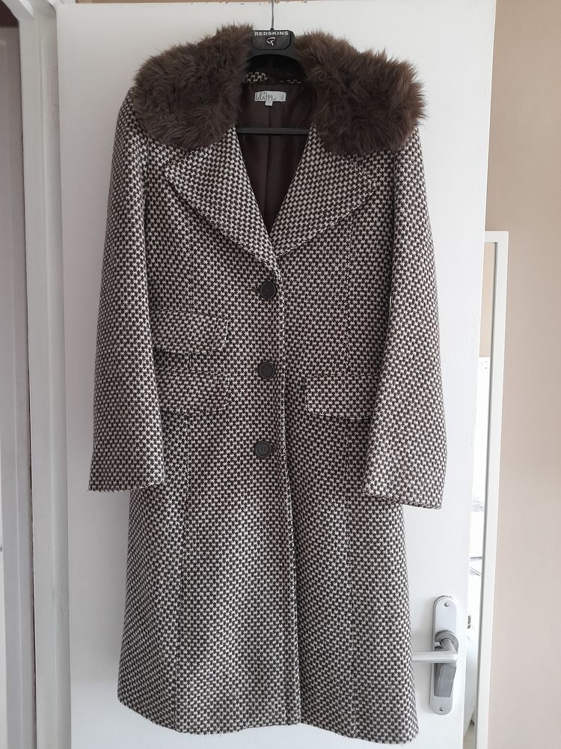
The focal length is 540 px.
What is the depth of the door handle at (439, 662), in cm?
93.5
